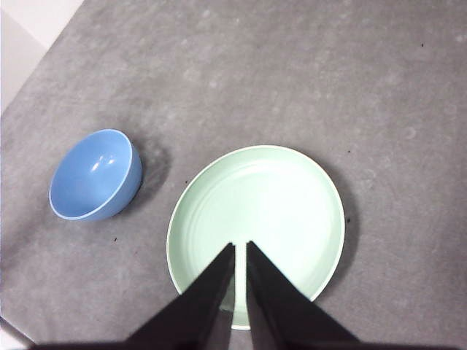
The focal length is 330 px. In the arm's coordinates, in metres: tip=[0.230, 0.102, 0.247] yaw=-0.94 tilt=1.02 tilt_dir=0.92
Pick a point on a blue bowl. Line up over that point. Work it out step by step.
Blue bowl: at (95, 175)
Going straight down, the gripper lands at: (344, 335)
Error right in the image: about -0.323 m
Error up in the image: about 0.229 m
Image right, in the arm's axes = (cos(yaw), sin(yaw)) = (cos(-0.94), sin(-0.94)) = (0.590, -0.808)
Image up, in the arm's axes = (-sin(yaw), cos(yaw)) = (0.808, 0.590)
Move = error right * image right + error up * image up = -0.323 * (0.590, -0.808) + 0.229 * (0.808, 0.590) = (-0.006, 0.396) m
Goal = tip + move = (0.230, 0.102) + (-0.006, 0.396) = (0.224, 0.498) m
Distance to move = sqrt((-0.006)^2 + 0.396^2) = 0.396 m
Already lined up (within 0.02 m)? 0.396 >= 0.02, so no
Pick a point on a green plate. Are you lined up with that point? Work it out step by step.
Green plate: at (255, 218)
Going straight down, the gripper lands at: (344, 335)
Error right in the image: about -0.076 m
Error up in the image: about 0.121 m
Image right, in the arm's axes = (cos(yaw), sin(yaw)) = (cos(-0.94), sin(-0.94)) = (0.590, -0.808)
Image up, in the arm's axes = (-sin(yaw), cos(yaw)) = (0.808, 0.590)
Move = error right * image right + error up * image up = -0.076 * (0.590, -0.808) + 0.121 * (0.808, 0.590) = (0.053, 0.133) m
Goal = tip + move = (0.230, 0.102) + (0.053, 0.133) = (0.283, 0.235) m
Distance to move = sqrt(0.053^2 + 0.133^2) = 0.143 m
Lined up (within 0.02 m)? 0.143 >= 0.02, so no
